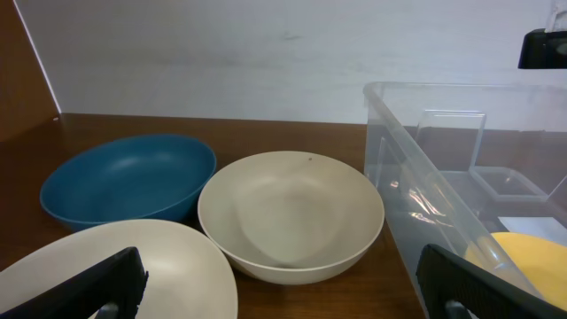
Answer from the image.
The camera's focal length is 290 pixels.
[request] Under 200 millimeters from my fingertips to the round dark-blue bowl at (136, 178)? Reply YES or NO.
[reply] NO.
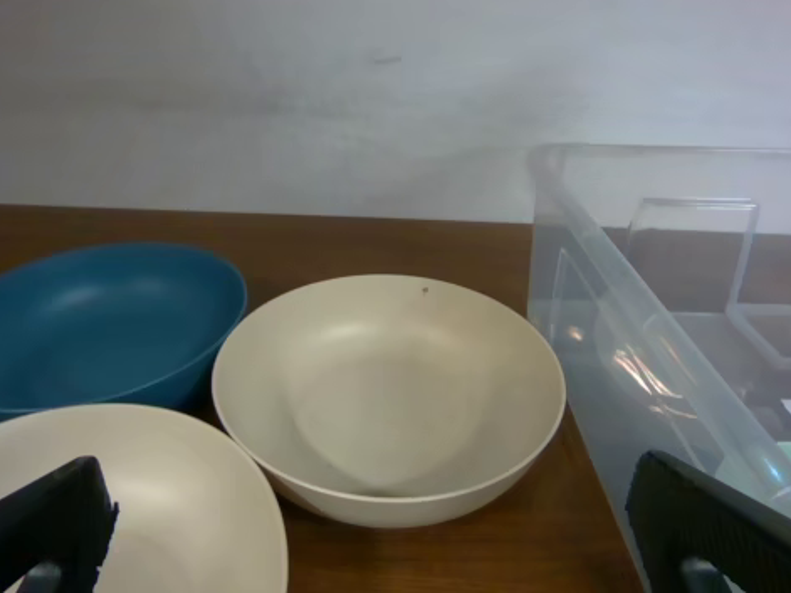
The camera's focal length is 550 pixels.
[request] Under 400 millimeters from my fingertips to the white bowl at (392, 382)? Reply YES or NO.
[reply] YES.
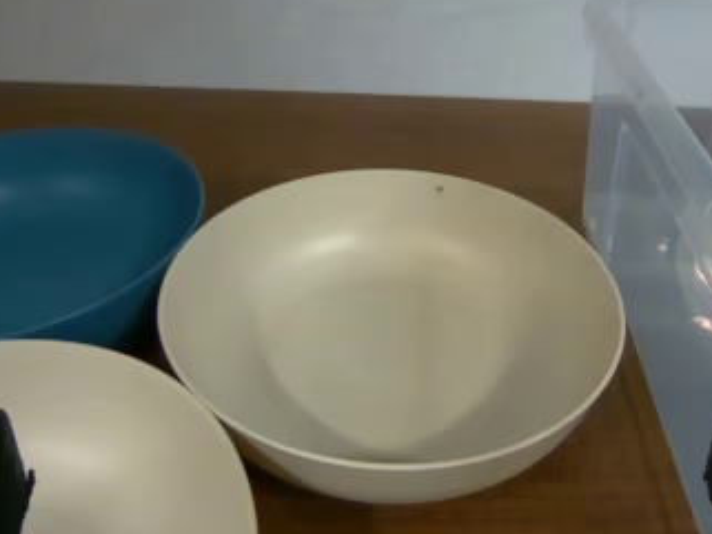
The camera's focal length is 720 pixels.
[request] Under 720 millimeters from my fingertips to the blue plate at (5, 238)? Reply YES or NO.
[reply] YES.
